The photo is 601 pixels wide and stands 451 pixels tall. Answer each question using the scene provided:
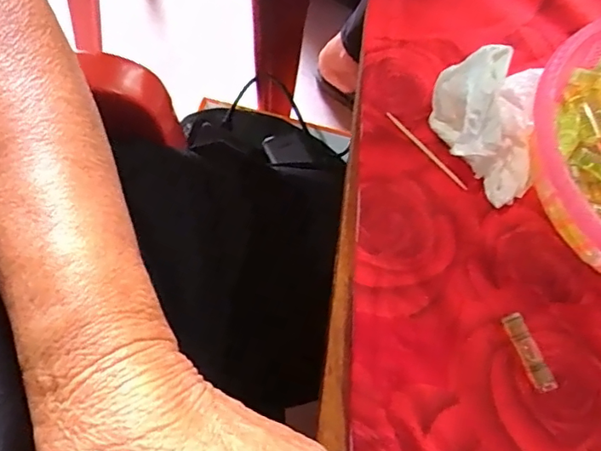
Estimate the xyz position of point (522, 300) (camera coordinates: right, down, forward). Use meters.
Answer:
(0.118, 0.040, 0.286)

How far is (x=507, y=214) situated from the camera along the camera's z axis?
0.303 meters

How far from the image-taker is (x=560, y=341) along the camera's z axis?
0.280 m

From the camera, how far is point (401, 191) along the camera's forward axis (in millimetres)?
304

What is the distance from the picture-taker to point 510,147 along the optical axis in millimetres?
296

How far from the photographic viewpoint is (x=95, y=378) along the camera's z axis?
159 millimetres

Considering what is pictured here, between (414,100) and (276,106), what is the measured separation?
0.426 m

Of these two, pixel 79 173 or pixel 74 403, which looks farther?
pixel 79 173

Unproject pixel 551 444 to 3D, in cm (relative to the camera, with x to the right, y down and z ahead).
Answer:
(12.3, 10.7, 26.3)

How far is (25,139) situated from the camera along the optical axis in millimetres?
188

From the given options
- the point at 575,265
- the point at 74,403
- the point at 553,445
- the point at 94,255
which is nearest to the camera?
the point at 74,403

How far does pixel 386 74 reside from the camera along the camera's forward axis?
328mm

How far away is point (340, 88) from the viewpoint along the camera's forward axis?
88.8 cm

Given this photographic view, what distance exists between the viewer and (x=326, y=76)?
35.29 inches

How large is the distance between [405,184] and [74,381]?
20.6 cm

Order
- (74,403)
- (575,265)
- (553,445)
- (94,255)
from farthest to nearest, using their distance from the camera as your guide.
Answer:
(575,265) > (553,445) > (94,255) > (74,403)

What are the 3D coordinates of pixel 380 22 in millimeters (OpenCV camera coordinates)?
(51, -128, 339)

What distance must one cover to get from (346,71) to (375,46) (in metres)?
0.541

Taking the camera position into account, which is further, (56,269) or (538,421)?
(538,421)

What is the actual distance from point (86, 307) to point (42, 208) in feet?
0.128

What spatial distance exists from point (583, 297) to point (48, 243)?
262 millimetres

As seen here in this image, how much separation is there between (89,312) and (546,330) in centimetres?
22.8

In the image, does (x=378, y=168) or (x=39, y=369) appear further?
(x=378, y=168)
